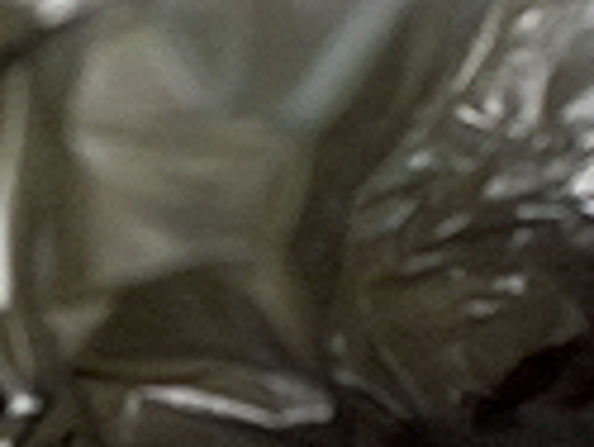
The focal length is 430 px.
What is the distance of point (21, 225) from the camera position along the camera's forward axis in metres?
0.105

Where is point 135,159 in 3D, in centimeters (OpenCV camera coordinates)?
(-4.4, -1.7, 11.4)

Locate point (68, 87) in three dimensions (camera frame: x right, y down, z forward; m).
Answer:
(-0.059, -0.035, 0.108)

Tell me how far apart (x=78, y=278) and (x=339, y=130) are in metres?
0.085

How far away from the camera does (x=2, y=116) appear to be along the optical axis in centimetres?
10.5

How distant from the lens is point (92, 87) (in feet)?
0.360

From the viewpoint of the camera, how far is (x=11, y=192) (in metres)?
0.105

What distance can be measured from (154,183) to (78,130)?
0.076 feet

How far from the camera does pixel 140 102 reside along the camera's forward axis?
113 millimetres

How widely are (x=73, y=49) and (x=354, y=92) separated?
7.8 cm

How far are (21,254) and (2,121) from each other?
34 mm

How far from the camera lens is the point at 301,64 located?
128mm

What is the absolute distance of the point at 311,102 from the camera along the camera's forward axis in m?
0.129

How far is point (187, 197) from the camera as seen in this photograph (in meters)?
0.120

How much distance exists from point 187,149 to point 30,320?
5.9 cm

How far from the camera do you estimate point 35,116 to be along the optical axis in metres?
0.107

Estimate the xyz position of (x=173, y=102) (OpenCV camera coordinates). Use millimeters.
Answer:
(-34, -33, 115)
